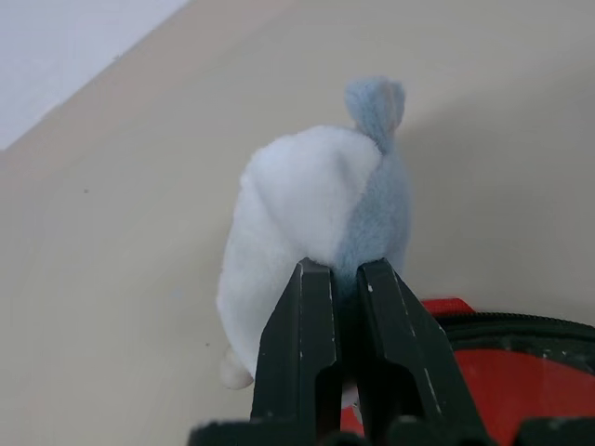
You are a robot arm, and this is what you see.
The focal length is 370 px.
the spot at column 241, row 425-the spot at column 393, row 273 closer to camera: spot at column 241, row 425
nearer the camera, the spot at column 386, row 233 or the spot at column 402, row 330: spot at column 402, row 330
the spot at column 336, row 249 distance from viewpoint (mm): 84
the spot at column 402, row 330–the spot at column 336, row 249 distance (mm): 24
